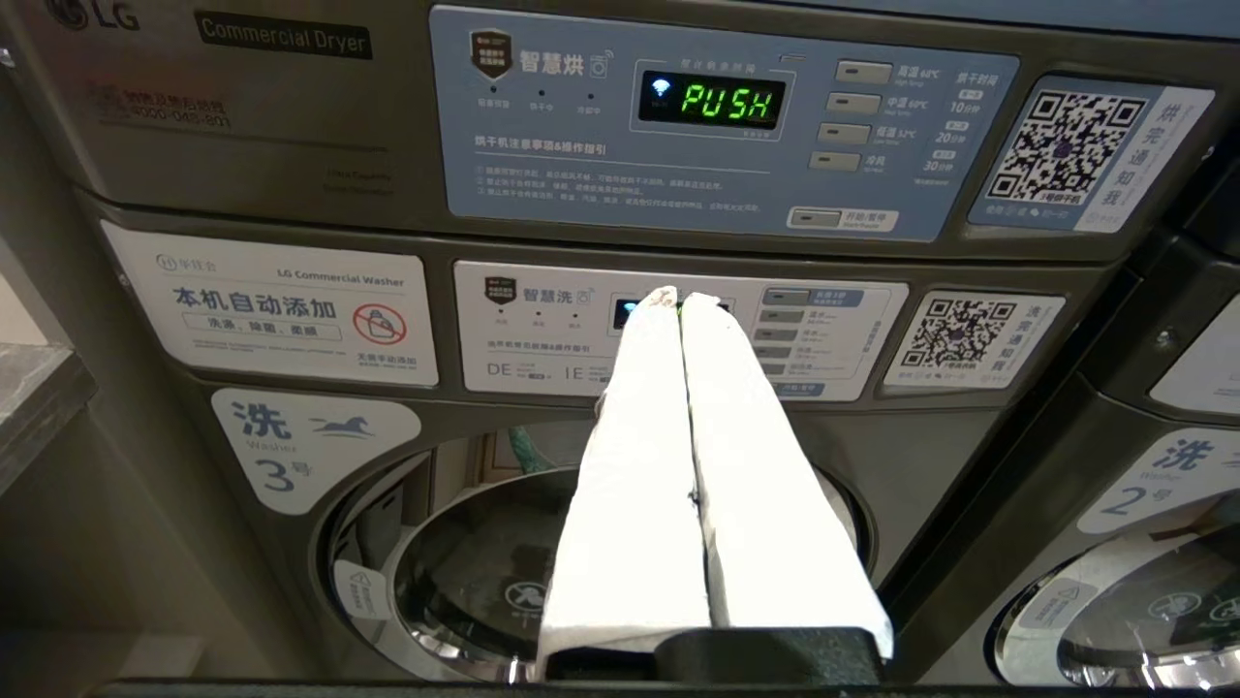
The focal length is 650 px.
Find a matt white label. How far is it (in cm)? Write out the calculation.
Position in the image: (268, 308)
Edges: (136, 292), (429, 325)
Apparent size = sqrt((429 - 136)**2 + (325 - 292)**2) = 295 px
True size ~ 18.7 cm
Depth = focal length * true size / apparent size = 650 * 18.7 / 295 = 41.2 cm
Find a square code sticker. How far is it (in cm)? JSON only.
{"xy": [975, 333], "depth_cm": 44.2}
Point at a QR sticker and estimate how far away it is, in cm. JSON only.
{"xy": [1073, 129], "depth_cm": 34.4}
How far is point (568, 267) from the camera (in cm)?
37.4
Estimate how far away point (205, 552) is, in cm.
60.3
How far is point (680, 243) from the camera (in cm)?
36.4
